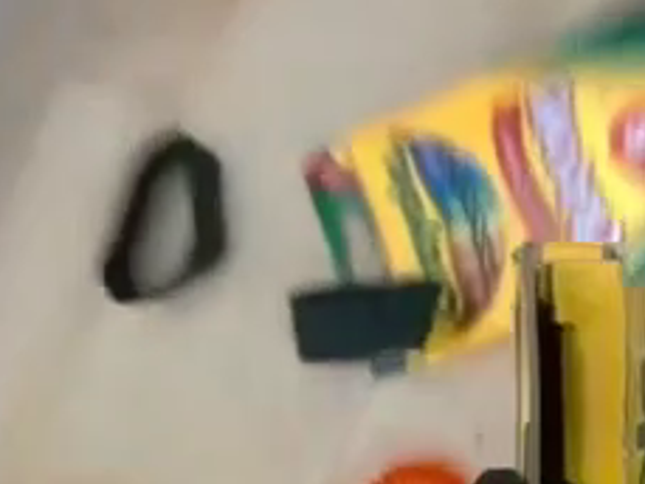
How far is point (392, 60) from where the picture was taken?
30.0cm

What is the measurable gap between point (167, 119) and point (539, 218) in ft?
0.43

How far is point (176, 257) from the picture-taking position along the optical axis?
0.31 metres

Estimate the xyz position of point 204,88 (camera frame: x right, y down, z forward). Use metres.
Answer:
(-0.038, -0.050, 0.317)

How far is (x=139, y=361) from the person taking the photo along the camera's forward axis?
30.6 centimetres

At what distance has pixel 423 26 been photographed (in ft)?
0.98

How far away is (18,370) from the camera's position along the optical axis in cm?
31.8

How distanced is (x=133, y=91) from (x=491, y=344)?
0.488 feet

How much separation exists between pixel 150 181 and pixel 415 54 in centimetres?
9.5

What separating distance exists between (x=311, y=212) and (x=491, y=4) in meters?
0.09

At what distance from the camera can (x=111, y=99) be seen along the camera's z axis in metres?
0.33

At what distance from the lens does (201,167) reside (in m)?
0.30

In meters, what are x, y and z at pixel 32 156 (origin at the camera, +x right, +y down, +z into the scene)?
(-0.098, -0.028, 0.331)

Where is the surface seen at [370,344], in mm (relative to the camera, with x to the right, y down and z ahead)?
(15, 30, 265)

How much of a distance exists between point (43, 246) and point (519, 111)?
16.6cm

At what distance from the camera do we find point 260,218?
0.30m

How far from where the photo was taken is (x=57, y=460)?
308 millimetres

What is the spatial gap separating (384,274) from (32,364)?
128mm
